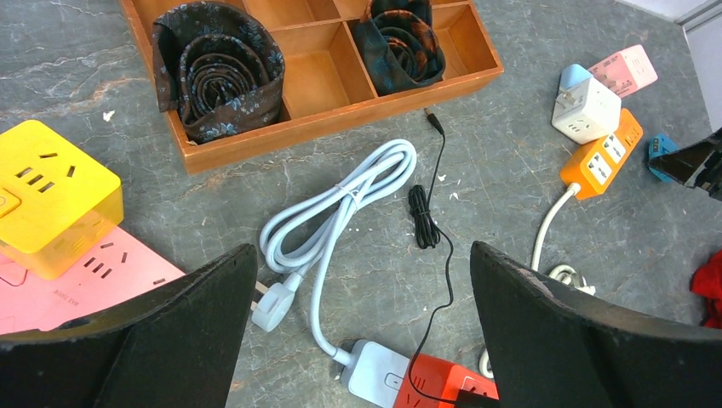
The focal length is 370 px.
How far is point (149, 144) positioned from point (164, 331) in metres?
0.269

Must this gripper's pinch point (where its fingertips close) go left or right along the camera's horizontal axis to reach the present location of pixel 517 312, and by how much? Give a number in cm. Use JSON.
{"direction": "right", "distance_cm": 4.4}

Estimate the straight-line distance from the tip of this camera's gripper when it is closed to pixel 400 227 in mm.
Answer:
227

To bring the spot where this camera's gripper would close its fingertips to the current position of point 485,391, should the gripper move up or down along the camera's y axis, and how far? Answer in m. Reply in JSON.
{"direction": "down", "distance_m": 0.121}

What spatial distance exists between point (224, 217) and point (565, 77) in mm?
483

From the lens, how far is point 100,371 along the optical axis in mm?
62

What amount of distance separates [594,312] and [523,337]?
0.082ft

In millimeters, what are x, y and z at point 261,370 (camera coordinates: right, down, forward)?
(-85, 134, 296)

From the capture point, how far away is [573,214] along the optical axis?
475 mm

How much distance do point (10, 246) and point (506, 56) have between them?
52.7 cm

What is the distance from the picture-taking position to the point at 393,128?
0.396 meters

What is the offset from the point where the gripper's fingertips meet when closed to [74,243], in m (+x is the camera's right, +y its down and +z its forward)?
(-0.172, 0.004, 0.067)

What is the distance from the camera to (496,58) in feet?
1.355

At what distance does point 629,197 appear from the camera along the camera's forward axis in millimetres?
527

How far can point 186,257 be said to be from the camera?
11.54 inches

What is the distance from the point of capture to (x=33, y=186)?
192 mm

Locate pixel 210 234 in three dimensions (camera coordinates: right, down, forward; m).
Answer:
(-0.129, 0.024, 0.304)

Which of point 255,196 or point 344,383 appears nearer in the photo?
point 344,383

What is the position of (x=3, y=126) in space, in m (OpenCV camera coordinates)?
(-0.264, -0.058, 0.266)

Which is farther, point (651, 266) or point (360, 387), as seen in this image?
point (651, 266)

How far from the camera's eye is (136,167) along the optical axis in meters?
0.293

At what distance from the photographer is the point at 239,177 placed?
1.060 feet

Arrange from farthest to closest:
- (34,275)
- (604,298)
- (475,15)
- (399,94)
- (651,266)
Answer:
(651,266)
(604,298)
(475,15)
(399,94)
(34,275)

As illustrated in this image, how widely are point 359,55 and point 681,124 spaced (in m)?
0.619

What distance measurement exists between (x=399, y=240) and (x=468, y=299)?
9.9cm

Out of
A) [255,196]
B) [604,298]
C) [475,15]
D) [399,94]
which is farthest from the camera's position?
[604,298]

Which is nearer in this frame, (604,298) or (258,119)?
(258,119)
